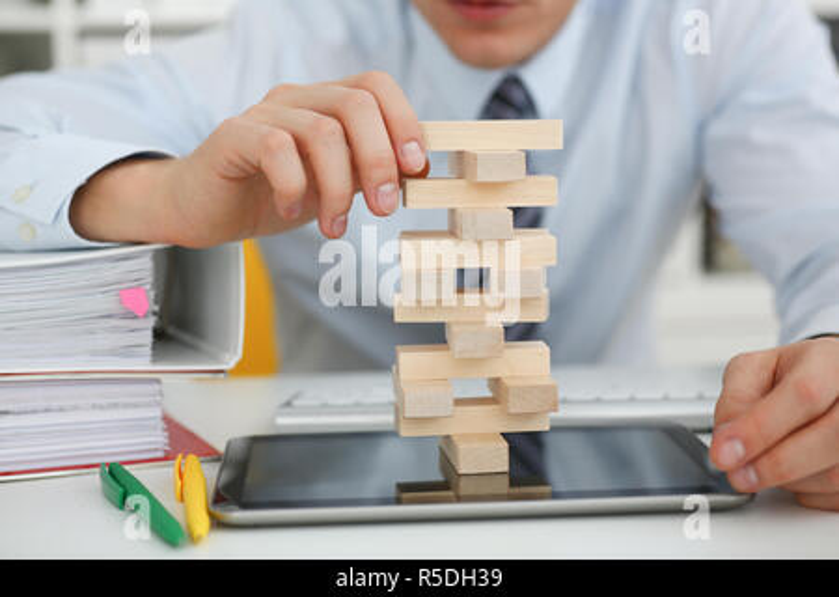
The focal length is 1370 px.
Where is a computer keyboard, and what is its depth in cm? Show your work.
Location: (573, 398)
Opposite edges: (278, 409), (718, 394)
Size in the image = √((718 - 278)² + (409 - 394)²) = 440 px
Physical size ≈ 26.8 cm
Depth = focal length × physical size / size in the image = 1370 × 26.8 / 440 = 83.4 cm
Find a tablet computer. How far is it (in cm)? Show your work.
Location: (446, 493)
Opposite edges: (219, 482), (748, 497)
Size in the image = √((748 - 219)² + (497 - 482)²) = 529 px
Physical size ≈ 25.4 cm
Depth = focal length × physical size / size in the image = 1370 × 25.4 / 529 = 65.8 cm
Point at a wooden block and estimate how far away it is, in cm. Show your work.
Location: (472, 420)
Opposite edges: (396, 424), (547, 416)
Size in the image = √((547 - 396)² + (424 - 416)²) = 151 px
Physical size ≈ 7.4 cm
Depth = focal length × physical size / size in the image = 1370 × 7.4 / 151 = 67.1 cm
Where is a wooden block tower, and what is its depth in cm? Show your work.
Location: (480, 305)
Opposite edges: (465, 472), (491, 122)
Size in the image = √((491 - 465)² + (472 - 122)²) = 351 px
Physical size ≈ 16.7 cm
Depth = focal length × physical size / size in the image = 1370 × 16.7 / 351 = 65.2 cm
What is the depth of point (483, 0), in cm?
100.8
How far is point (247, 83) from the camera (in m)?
1.178
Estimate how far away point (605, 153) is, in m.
1.187
